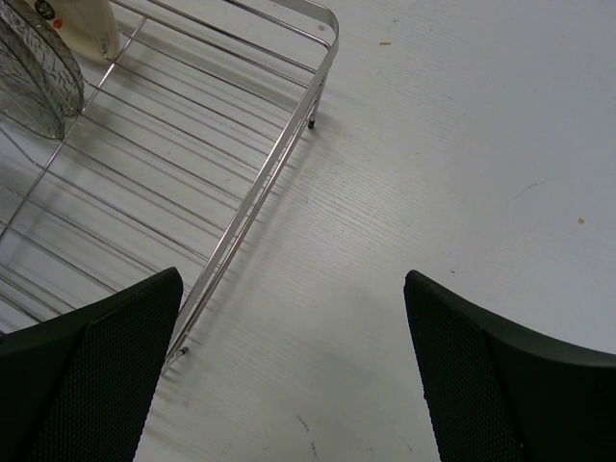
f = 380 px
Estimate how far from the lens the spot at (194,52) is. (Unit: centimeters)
38.5 cm
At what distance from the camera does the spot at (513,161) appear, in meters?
0.342 m
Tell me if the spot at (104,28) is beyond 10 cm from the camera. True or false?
true
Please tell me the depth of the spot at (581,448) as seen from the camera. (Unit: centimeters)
5.8 cm
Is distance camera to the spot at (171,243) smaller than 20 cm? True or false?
false
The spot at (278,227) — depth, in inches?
13.7 in
